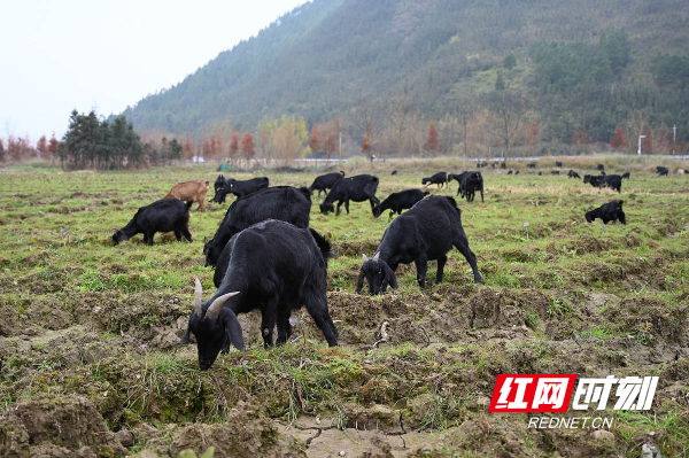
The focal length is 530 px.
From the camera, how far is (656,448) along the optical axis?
3904 mm

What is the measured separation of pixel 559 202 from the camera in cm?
2312

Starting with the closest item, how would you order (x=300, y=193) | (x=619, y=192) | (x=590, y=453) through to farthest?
(x=590, y=453) < (x=300, y=193) < (x=619, y=192)

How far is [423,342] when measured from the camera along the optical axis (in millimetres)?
7031

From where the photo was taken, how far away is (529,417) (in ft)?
14.9

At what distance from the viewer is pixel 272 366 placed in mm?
5145

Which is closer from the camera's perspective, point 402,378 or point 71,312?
point 402,378

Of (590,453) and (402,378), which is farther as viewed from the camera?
(402,378)

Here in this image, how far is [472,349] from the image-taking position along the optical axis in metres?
6.11

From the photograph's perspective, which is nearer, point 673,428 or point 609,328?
point 673,428

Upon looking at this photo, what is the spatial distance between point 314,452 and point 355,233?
11.4m

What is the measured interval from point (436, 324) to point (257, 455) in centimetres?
419

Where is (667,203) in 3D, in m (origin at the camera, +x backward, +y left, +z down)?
(-22.22, -13.46, -1.05)

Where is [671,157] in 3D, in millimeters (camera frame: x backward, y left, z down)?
(-65062, -39841, -8682)

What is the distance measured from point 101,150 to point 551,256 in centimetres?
6223

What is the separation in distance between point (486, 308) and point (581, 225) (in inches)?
408

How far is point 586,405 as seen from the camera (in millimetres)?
4617

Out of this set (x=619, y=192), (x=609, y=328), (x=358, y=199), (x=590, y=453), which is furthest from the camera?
(x=619, y=192)

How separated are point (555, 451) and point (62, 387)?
4.05 m

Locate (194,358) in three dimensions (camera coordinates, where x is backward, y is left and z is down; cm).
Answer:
(-538, 151, 131)

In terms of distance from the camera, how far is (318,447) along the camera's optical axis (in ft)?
13.8

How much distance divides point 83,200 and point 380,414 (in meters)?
23.3

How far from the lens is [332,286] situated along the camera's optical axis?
32.2 ft
